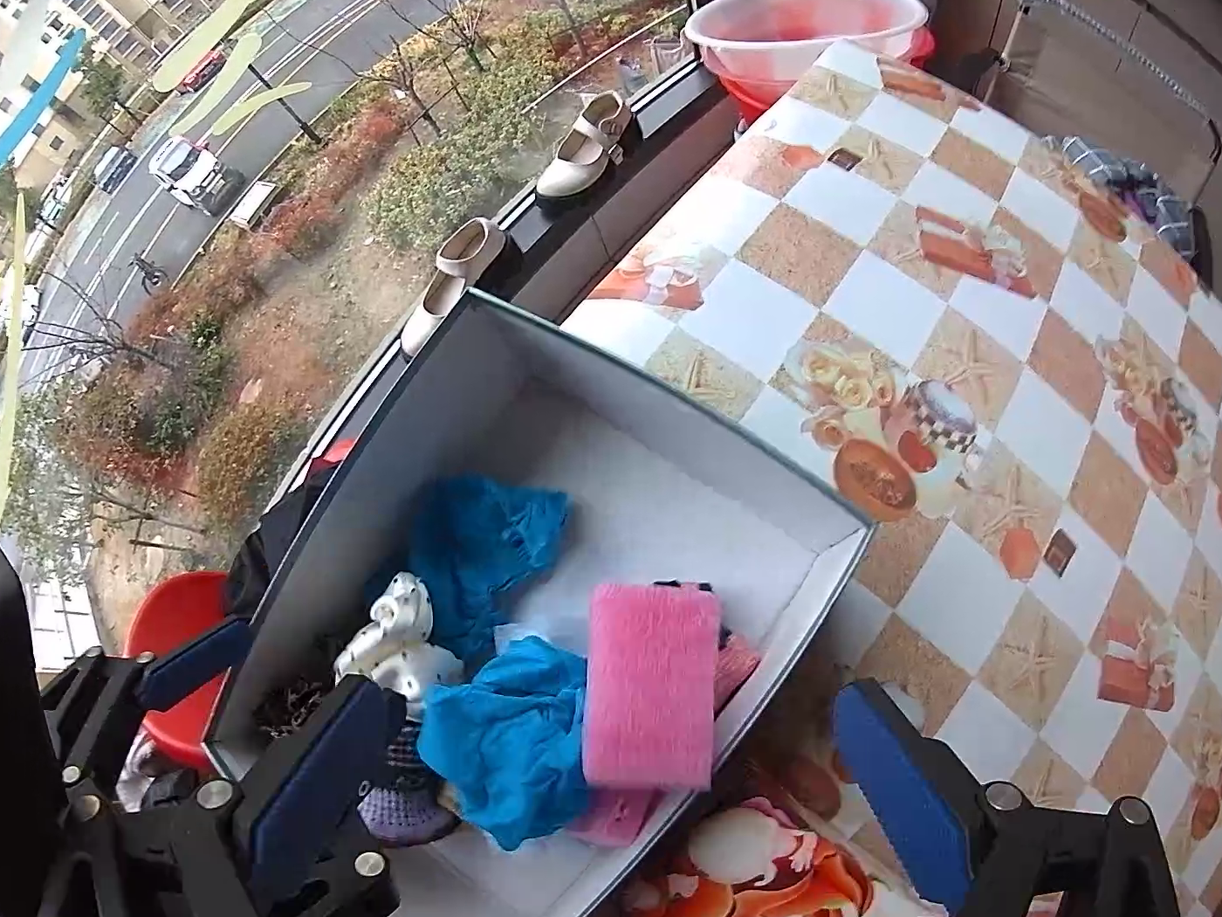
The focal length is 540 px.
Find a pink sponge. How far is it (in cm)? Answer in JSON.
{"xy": [652, 646], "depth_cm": 18.6}
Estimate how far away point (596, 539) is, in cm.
29.5
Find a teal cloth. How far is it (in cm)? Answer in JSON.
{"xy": [502, 737], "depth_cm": 19.6}
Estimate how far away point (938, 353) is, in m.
0.274
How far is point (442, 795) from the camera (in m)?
0.238
